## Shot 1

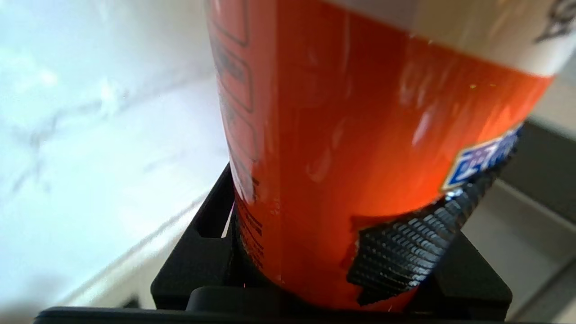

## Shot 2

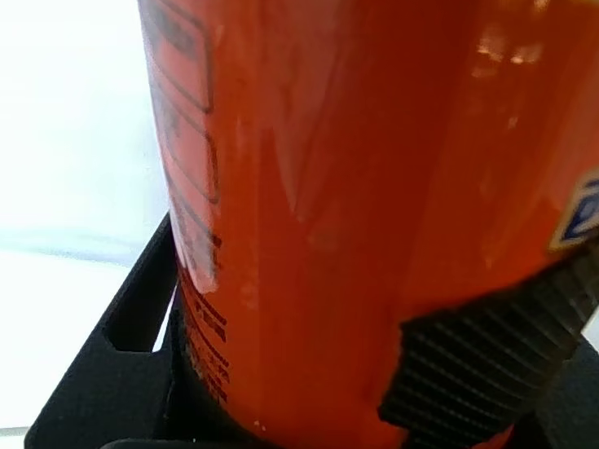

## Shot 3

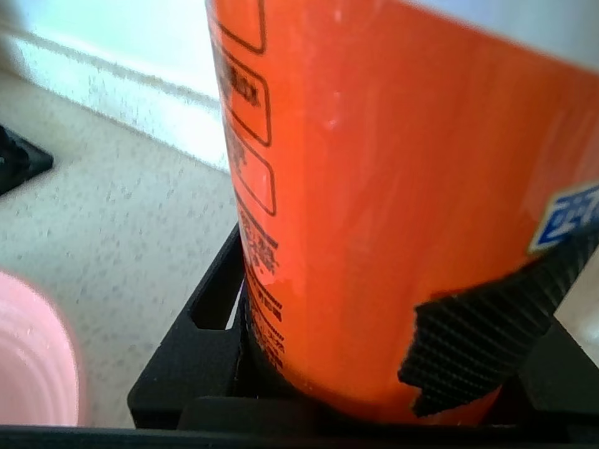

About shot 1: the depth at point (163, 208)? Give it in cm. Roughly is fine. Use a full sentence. Relative to the camera, point (163, 208) sits at a depth of 53 cm.
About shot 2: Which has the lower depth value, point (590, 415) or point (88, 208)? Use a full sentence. Of point (590, 415) and point (88, 208), the lower depth value goes to point (590, 415).
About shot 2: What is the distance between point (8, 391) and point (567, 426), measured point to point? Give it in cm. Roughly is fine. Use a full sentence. Point (8, 391) and point (567, 426) sit about 50 cm from each other.
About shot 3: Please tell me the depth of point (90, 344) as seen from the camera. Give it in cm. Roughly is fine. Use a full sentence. The distance from the camera to point (90, 344) is 18 cm.
